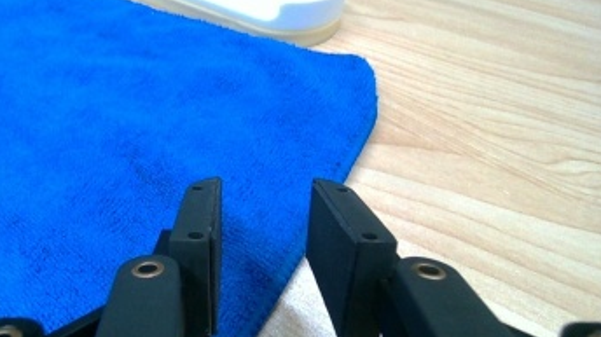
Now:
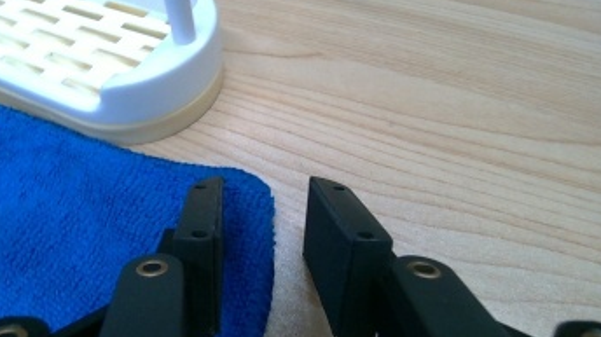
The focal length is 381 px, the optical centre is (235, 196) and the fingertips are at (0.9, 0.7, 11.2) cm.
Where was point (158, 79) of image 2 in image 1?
[314, 3]
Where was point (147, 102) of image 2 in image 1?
[304, 17]
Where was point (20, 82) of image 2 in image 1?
[218, 2]
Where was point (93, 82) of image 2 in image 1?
[269, 5]
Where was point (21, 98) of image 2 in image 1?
[215, 14]
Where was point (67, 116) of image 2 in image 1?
[248, 25]
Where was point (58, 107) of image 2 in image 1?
[244, 19]
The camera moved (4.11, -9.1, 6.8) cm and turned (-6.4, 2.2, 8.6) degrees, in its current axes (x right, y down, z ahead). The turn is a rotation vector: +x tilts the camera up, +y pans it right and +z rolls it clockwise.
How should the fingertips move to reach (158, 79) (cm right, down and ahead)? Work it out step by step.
Match in image 1: (314, 3)
Lens distortion: small
With the camera's turn undone = (314, 3) rotated by (6.4, -2.2, -8.6) degrees = (269, -62)
Disparity in y = -62 − 79 = -141 px
Pixels from centre = -62 − 196 = -258 px
Depth = (focal length × move down − pixels from centre × move ahead) / disparity = (381 × (-9.1) − (-258) × 6.8) / (-141) = (-3467.1 − (-1754.4)) / (-141) = -1712.7 / (-141) = 12.1 cm
Right of the camera = (x − centre x) × depth / focal length = (158 − 235) × 12.1 / 381 = -2.4 cm
Down from the camera = (y − centre y) × depth / focal length = (79 − 196) × 12.1 / 381 = -3.7 cm
From the fingertips = (right, down, depth) − fingertips = (-2.4, -3.7, 12.1) − (0.9, 0.7, 11.2) = (-3.3, -4.4, 0.9) cm
Would closing now pinch that exact spot? no
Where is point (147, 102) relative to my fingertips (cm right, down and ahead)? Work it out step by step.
Match in image 1: (304, 17)
Lens distortion: small
With the camera's turn undone = (304, 17) rotated by (6.4, -2.2, -8.6) degrees = (261, -45)
Disparity in y = -45 − 102 = -147 px
Pixels from centre = -45 − 196 = -241 px
Depth = (focal length × move down − pixels from centre × move ahead) / disparity = (381 × (-9.1) − (-241) × 6.8) / (-147) = (-3467.1 − (-1638.8)) / (-147) = -1828.3 / (-147) = 12.4 cm
Right of the camera = (x − centre x) × depth / focal length = (147 − 235) × 12.4 / 381 = -2.9 cm
Down from the camera = (y − centre y) × depth / focal length = (102 − 196) × 12.4 / 381 = -3.1 cm
From the fingertips = (right, down, depth) − fingertips = (-2.9, -3.1, 12.4) − (0.9, 0.7, 11.2) = (-3.8, -3.8, 1.2) cm
Would closing now pinch that exact spot? no
